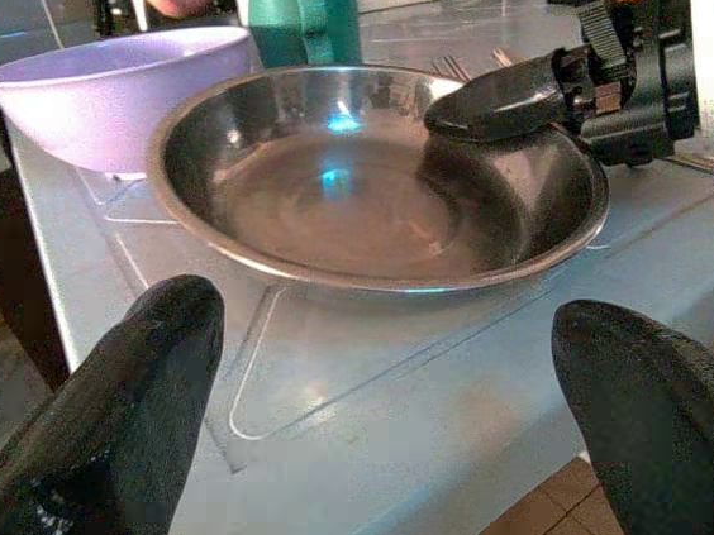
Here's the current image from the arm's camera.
Compute the depth of pixel (351, 297) in camera coordinates. Roughly is fine.
=> 146 millimetres
Compute the depth of pixel (425, 301) in camera coordinates. Roughly is fine.
=> 156 millimetres
Compute the depth of pixel (218, 495) in camera coordinates. Roughly is fine.
=> 119 millimetres
Compute the depth of pixel (381, 481) in camera coordinates. Roughly is fine.
=> 118 millimetres
Compute the depth of pixel (610, 259) in camera coordinates. Roughly is fine.
=> 179 millimetres
Compute the depth of pixel (552, 257) in camera coordinates. Roughly is fine.
=> 144 millimetres
